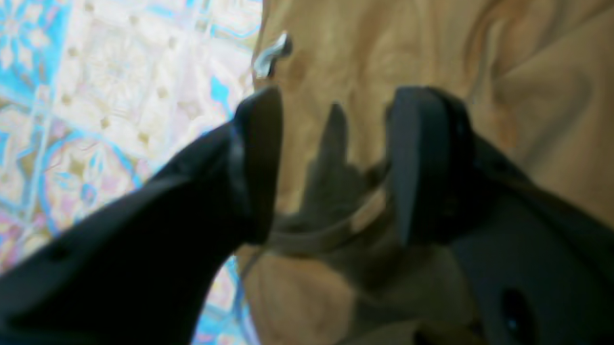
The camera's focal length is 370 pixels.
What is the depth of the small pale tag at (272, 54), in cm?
22.5
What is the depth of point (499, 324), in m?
0.078
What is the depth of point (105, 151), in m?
0.255
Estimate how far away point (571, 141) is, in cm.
18.1
